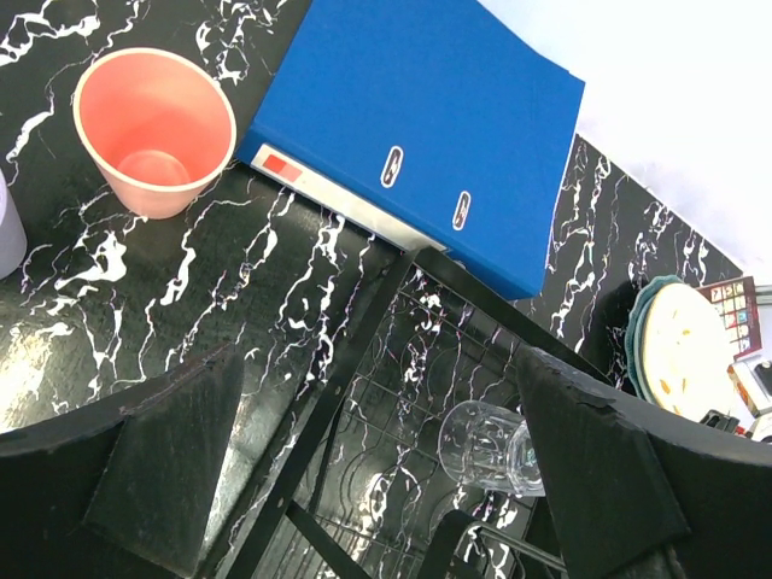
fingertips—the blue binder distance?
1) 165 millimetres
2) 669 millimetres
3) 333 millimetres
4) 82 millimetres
3
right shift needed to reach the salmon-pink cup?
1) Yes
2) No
2
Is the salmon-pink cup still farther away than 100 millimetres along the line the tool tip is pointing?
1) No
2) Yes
2
